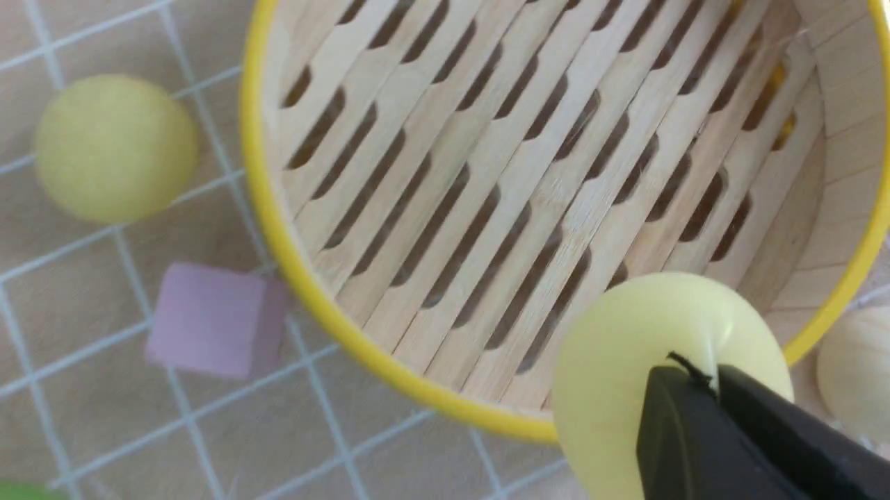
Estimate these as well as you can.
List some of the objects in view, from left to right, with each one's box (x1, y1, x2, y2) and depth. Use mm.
purple block: [145, 263, 289, 378], 213 mm
bamboo steamer basket: [242, 0, 890, 442], 230 mm

